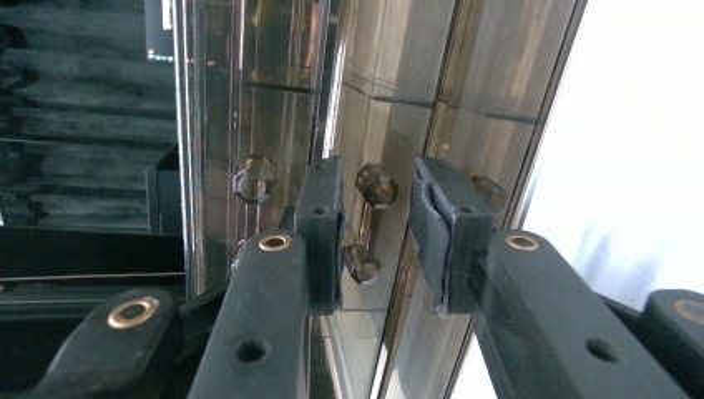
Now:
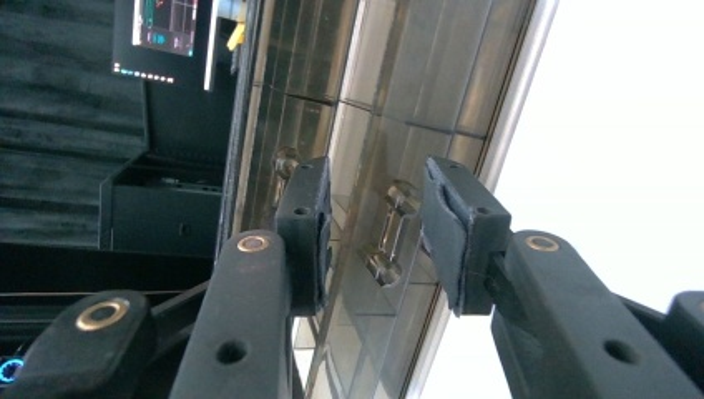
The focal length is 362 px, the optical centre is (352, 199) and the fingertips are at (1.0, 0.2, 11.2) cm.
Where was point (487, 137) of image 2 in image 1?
[539, 117]
